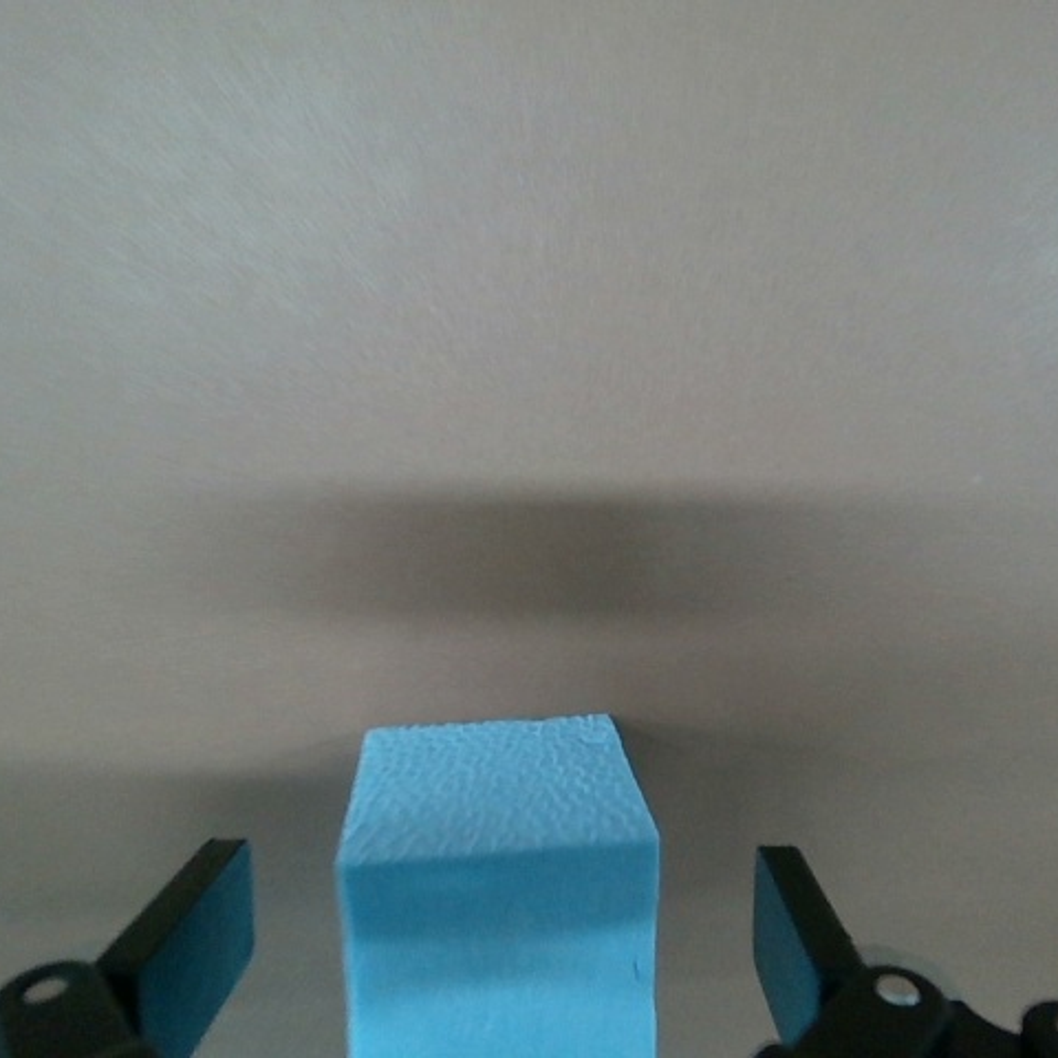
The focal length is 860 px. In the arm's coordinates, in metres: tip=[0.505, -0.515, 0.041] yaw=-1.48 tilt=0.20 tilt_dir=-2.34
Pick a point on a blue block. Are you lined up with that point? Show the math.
Blue block: at (494, 884)
Going straight down, the gripper lands at: (506, 861)
Gap right in the image ≈ -0.003 m
Gap up in the image ≈ 0.002 m
Image right, in the arm's axes = (cos(yaw), sin(yaw)) = (cos(-1.48), sin(-1.48)) = (0.091, -0.996)
Image up, in the arm's axes = (-sin(yaw), cos(yaw)) = (0.996, 0.091)
Move = gap right * image right + gap up * image up = -0.003 * (0.091, -0.996) + 0.002 * (0.996, 0.091) = (0.002, 0.003) m
Target = tip + move = (0.505, -0.515) + (0.002, 0.003) = (0.507, -0.512) m
Distance to move = sqrt(0.002^2 + 0.003^2) = 0.004 m
Lined up (within 0.02 m)? 0.004 < 0.02, so yes
